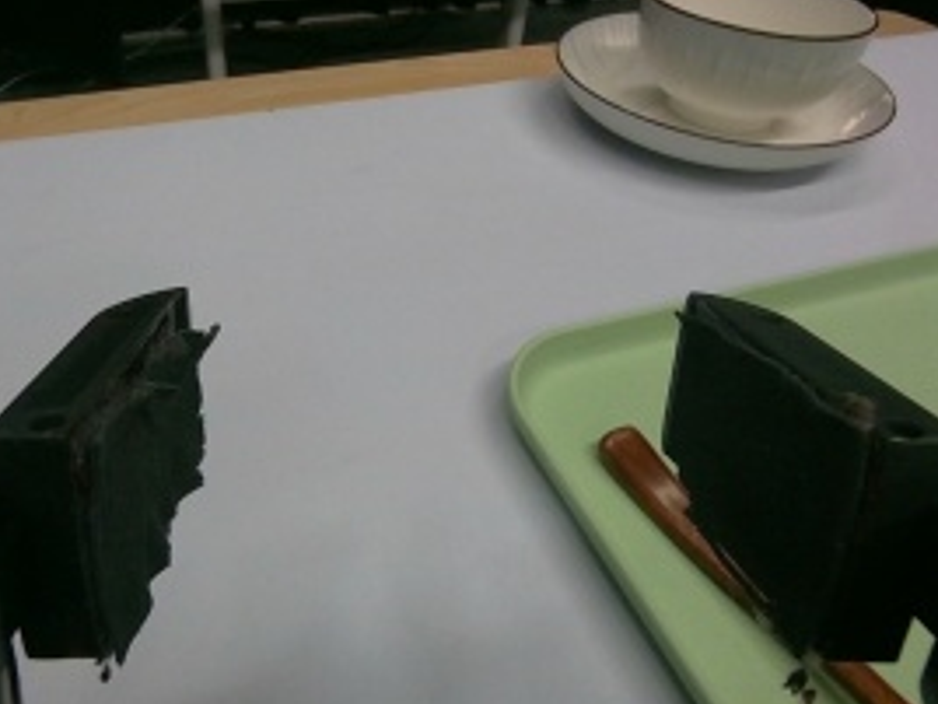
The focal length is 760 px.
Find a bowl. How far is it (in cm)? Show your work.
Location: (754, 40)
Edges: (641, 33), (855, 68)
Span in the image = √((855 − 641)² + (68 − 33)²) = 217 px
True span ≈ 10.3 cm
Distance from the camera = focal length × true span ÷ span in the image = 760 × 10.3 ÷ 217 = 36.1 cm
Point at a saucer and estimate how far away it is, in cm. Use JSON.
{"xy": [810, 138], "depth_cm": 39.3}
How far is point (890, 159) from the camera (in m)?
0.415
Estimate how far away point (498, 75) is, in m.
0.532
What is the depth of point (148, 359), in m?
0.087
